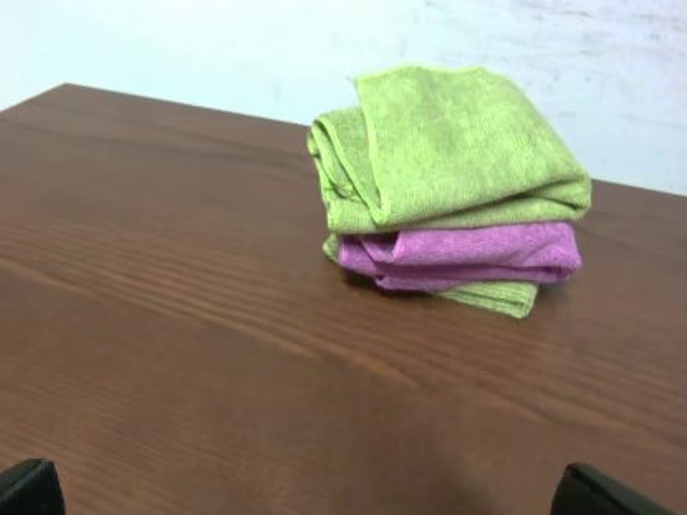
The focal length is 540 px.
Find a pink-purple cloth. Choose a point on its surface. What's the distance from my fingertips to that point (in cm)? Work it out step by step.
Where the fingertips would meet: pixel (296, 489), depth ≈ 9.5 cm
Pink-purple cloth: pixel (417, 259), depth ≈ 32.3 cm
Forward = object depth − fingertip depth = 32.3 − 9.5 = 22.8 cm
Right of the fingertips ≈ 7.0 cm
Down from the fingertips ≈ -5.8 cm
Total distance = √(forward² + right² + down²) = √(22.8² + 7.0² + (-5.8)²) = 24.5 cm
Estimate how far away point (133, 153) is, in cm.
55.0
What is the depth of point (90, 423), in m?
0.29
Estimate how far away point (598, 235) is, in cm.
46.5
